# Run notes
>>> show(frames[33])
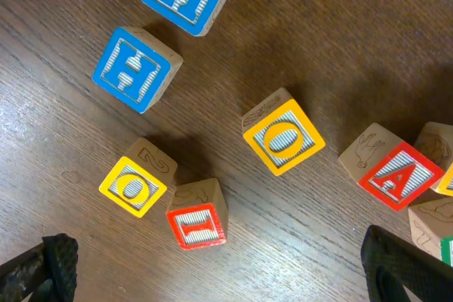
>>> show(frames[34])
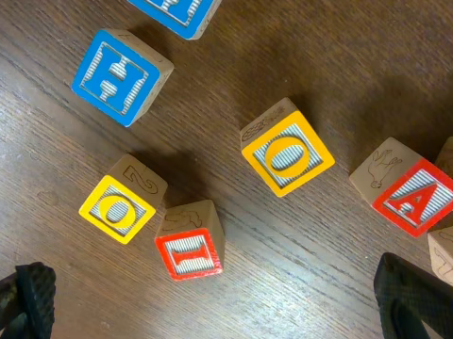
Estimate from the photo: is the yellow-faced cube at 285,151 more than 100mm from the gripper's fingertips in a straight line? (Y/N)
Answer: N
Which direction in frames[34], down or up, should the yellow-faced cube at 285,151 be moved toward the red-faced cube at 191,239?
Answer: down
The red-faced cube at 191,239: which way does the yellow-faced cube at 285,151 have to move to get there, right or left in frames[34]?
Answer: left
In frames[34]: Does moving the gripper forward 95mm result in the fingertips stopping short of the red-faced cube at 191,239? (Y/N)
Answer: N
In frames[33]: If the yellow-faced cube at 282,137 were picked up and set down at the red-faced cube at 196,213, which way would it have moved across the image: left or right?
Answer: left
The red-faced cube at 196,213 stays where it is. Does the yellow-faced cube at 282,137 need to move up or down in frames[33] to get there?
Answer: down
